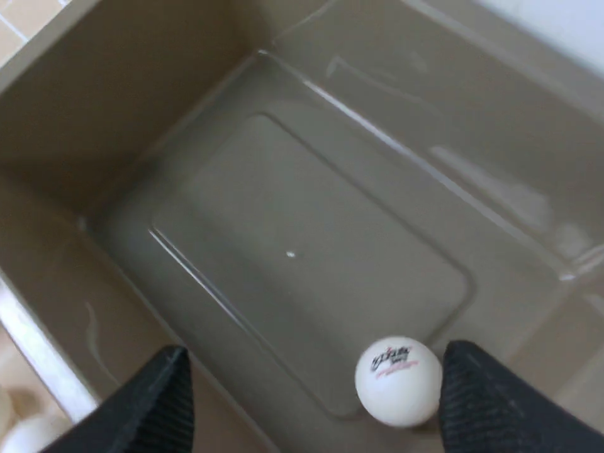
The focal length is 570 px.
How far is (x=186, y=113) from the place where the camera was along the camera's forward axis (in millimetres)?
376

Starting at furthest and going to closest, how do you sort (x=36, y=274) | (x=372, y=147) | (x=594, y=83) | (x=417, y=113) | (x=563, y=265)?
(x=372, y=147), (x=417, y=113), (x=563, y=265), (x=36, y=274), (x=594, y=83)

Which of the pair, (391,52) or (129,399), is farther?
(391,52)

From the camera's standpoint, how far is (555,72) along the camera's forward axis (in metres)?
0.228

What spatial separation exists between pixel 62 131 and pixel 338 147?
0.160 metres

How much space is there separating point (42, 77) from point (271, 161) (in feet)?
0.437

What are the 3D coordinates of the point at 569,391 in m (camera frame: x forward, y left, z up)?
(0.188, -0.088, -0.054)

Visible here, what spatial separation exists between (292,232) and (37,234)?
5.44 inches

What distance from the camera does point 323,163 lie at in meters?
0.341

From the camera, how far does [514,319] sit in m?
0.286

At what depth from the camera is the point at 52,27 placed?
304mm

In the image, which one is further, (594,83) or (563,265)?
(563,265)

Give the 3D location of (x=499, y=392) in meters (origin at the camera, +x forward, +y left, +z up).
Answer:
(0.092, -0.032, -0.027)

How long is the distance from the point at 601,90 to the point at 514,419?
0.589ft

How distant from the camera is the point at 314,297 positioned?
31.1 centimetres

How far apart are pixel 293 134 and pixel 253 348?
0.133 metres

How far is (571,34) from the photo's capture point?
0.232 meters

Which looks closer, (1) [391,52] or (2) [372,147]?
(1) [391,52]

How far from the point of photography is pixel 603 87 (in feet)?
0.727

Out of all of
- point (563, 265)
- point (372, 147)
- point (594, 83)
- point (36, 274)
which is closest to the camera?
point (594, 83)

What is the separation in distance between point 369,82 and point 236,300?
0.147 m

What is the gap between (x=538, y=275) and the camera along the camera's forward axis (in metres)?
0.292

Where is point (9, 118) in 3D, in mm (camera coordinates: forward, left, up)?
(305, 156, 57)
